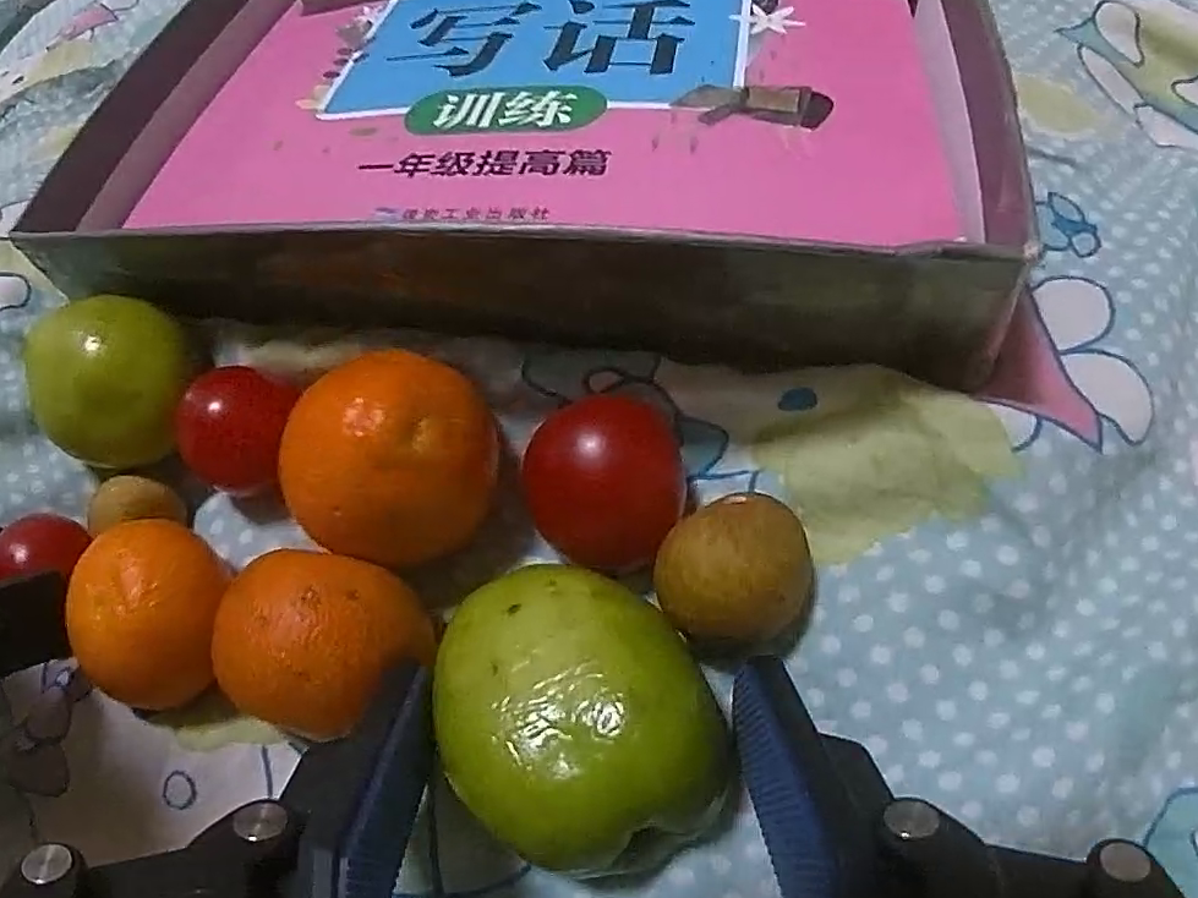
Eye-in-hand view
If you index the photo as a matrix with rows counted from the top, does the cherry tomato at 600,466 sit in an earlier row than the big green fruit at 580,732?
yes

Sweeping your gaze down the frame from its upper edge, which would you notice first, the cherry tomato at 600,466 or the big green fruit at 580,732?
the cherry tomato

